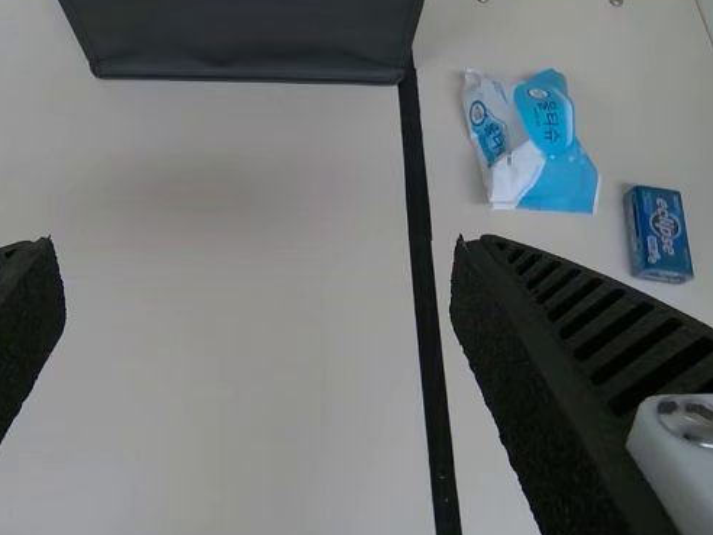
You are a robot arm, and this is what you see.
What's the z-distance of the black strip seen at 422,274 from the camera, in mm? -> ~457 millimeters
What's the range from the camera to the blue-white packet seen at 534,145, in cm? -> ~44.0 centimeters
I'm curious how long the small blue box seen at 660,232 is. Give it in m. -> ~0.081 meters
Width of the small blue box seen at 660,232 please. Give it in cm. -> ~4.4 centimeters
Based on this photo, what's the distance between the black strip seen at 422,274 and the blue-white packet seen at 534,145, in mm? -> ~132 millimeters
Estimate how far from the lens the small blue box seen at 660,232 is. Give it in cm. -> ~45.6 centimeters
